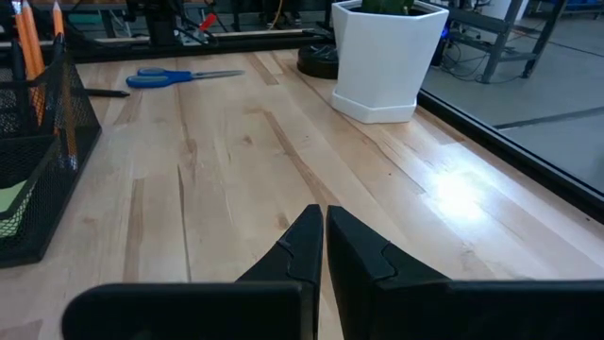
Operator: At what distance from the camera does point 530,113 appear? A rough figure will do.
Robot: ~2122 mm.
Operator: At what distance from the camera does point 533,128 appear? A rough figure will do.
Robot: ~1939 mm.
Operator: At what distance from the camera does point 231,122 appear? A rough figure will do.
Robot: ~409 mm.
